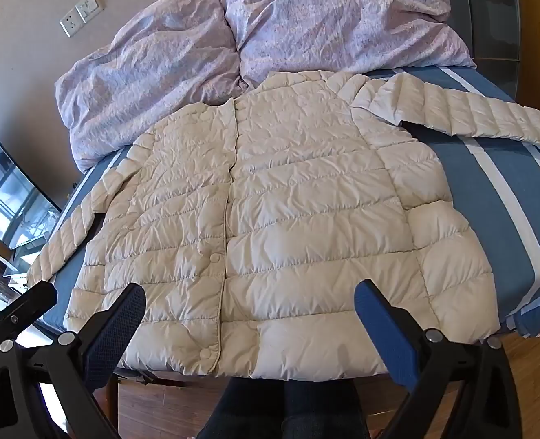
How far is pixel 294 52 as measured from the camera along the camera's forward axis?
1.528ft

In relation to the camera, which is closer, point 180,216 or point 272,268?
point 272,268

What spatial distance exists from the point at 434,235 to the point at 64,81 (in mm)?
969

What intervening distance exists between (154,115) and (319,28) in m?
0.460

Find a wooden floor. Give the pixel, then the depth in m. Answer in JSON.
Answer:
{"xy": [169, 400], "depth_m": 0.843}

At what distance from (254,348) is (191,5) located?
68.3 centimetres

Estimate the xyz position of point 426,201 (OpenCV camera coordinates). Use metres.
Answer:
(0.166, -0.017, 0.227)

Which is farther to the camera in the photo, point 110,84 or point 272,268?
point 110,84

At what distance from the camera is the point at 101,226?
399mm

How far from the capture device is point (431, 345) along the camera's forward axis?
0.060 metres

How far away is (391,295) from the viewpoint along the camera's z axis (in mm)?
189

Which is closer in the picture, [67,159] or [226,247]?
[226,247]

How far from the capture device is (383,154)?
0.266 metres

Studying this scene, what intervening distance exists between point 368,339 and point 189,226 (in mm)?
227

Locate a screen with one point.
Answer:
(2,191)

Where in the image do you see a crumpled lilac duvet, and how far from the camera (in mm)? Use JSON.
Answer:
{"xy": [291, 20], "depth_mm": 412}

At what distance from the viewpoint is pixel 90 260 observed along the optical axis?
32.0 cm

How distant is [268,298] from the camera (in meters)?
0.216

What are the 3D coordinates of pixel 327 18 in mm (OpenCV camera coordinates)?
(129, -415, 390)

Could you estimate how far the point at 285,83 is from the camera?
1.551 ft

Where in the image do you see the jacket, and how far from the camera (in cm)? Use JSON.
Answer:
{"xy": [271, 212], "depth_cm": 26.1}
